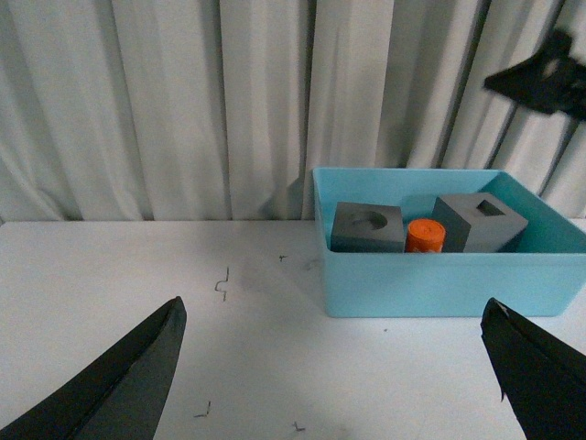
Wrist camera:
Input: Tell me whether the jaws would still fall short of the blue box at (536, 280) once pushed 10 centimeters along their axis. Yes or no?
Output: Yes
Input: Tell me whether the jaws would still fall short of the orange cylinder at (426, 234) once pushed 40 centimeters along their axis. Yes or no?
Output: No
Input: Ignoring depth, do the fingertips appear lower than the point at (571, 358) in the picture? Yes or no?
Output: No
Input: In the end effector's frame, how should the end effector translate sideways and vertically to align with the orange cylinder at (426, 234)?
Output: Right 157 millimeters / down 166 millimeters
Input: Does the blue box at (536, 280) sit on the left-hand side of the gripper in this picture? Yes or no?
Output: No
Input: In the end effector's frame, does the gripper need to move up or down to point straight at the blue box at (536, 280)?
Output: Down
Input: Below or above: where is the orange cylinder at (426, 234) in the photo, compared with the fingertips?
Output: Above
